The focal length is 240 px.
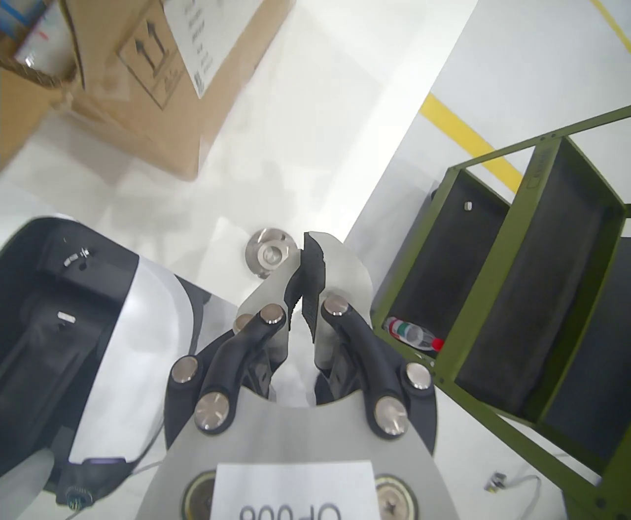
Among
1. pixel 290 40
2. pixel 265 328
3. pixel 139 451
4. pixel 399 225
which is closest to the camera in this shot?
pixel 265 328

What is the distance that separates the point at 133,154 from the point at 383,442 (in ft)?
0.974

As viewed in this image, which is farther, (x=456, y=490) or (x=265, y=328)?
(x=456, y=490)

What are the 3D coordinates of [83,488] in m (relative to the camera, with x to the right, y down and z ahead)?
(-0.508, 0.536, 0.475)

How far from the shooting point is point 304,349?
923 mm

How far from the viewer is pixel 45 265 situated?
0.543 m

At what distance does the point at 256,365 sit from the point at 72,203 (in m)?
0.285

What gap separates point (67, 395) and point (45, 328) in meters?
0.168

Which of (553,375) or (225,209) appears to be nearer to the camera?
(225,209)

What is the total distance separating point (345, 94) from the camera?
268mm

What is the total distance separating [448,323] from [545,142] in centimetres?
65.2

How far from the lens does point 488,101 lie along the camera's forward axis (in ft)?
3.313

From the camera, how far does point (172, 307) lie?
546 millimetres

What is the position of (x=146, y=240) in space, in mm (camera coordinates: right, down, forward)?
(-165, -15, 243)

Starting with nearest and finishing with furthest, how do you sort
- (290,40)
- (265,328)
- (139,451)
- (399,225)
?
(265,328) < (290,40) < (139,451) < (399,225)

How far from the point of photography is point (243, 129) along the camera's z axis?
0.252 m

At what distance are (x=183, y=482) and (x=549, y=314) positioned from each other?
2.941ft

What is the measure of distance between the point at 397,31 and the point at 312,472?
1.338ft

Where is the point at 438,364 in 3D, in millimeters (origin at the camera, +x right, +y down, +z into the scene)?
(316, 262, 547)

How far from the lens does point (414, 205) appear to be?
3.127 feet

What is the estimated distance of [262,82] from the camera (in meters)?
0.251

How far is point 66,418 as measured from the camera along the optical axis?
50.9 centimetres

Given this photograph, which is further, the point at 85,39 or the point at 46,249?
the point at 46,249
